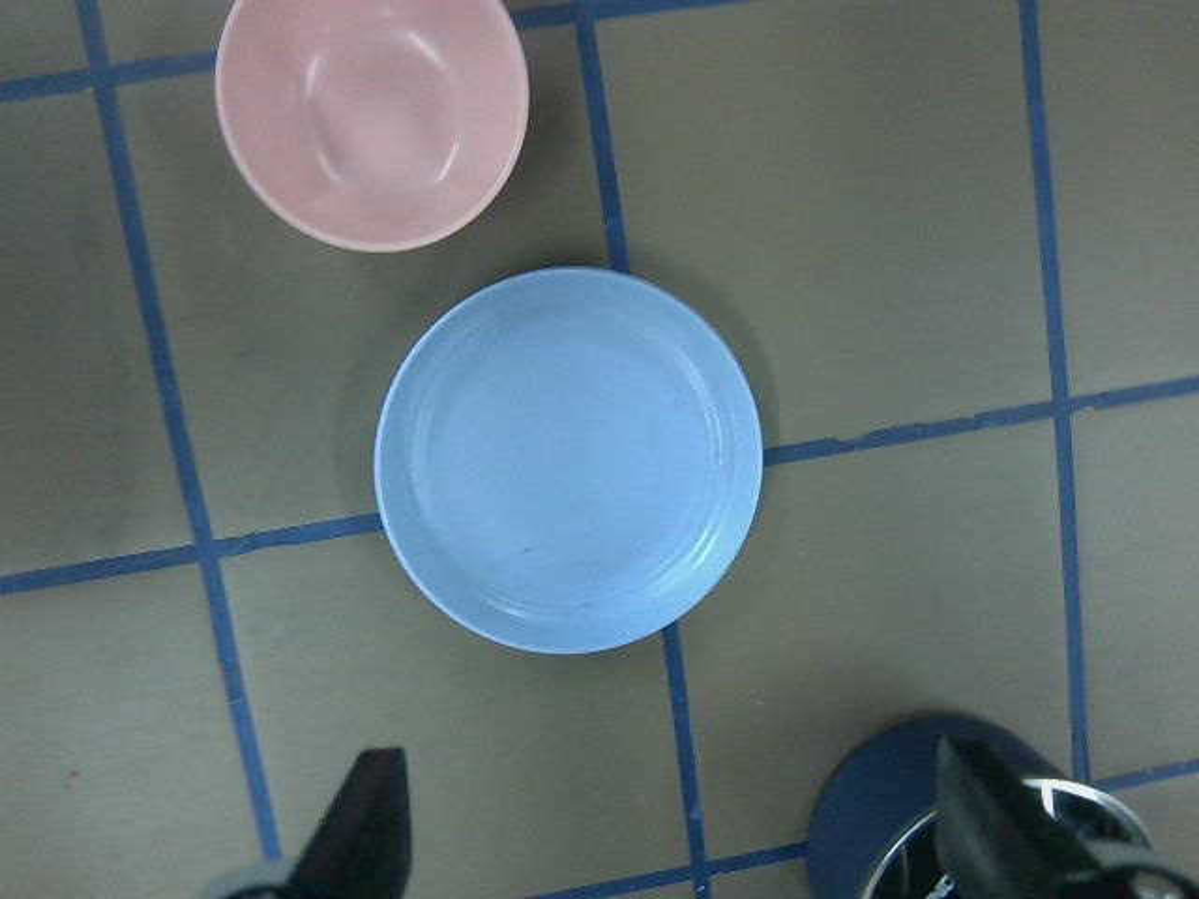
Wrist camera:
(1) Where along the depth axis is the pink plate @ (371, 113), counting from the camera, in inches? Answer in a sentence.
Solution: Seen from the camera, the pink plate @ (371, 113) lies at a depth of 16.9 in.
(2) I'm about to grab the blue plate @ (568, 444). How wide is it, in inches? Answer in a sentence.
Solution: The true width of the blue plate @ (568, 444) is 7.9 in.
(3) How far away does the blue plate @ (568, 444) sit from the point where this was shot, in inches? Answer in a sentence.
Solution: Measured from the camera, the blue plate @ (568, 444) is 18.4 in away.
